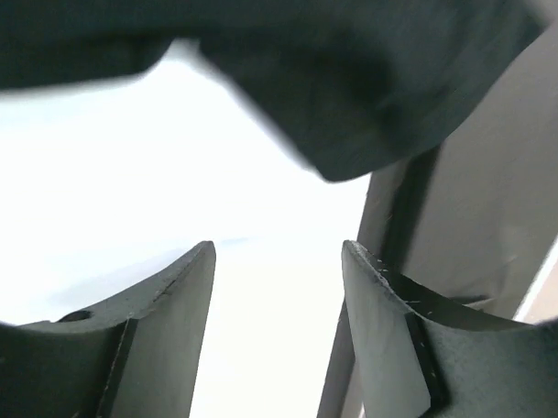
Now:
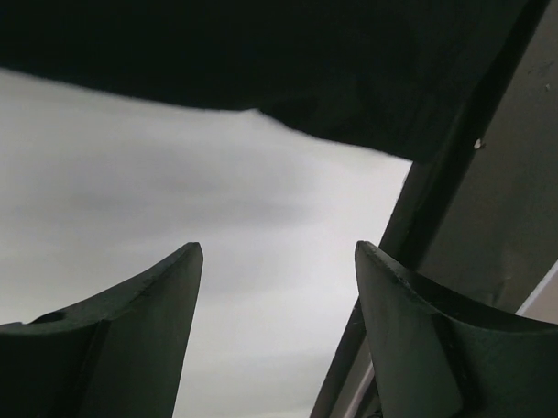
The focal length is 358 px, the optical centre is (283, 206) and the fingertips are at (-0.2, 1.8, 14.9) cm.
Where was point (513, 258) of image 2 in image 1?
[515, 234]
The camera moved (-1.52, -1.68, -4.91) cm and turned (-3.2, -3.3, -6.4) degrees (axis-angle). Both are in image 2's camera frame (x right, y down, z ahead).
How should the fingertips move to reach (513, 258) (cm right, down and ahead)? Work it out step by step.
Same point in image 1: (515, 234)
Lens distortion: small
Corrected for the turn = (515, 234) rotated by (3.2, 3.3, 6.4) degrees = (540, 242)
Shift in x = 540 − 513 = 27 px
Pixels from centre = 540 − 283 = 257 px
Depth = (focal length × move right − pixels from centre × move ahead) ÷ shift = (358 × (-1.52) − 257 × (-4.91)) ÷ 27 = (-544.16 − (-1261.87)) ÷ 27 = 717.71 ÷ 27 = 26.6 cm
Right of the camera ≈ 17.3 cm
Down from the camera ≈ 3.9 cm
Offset = (right, down, depth) − fingertips = (17.3, 3.9, 26.6) − (-0.2, 1.8, 14.9) = (17.5, 2.1, 11.7) cm
Would closing now pinch that exact spot? no
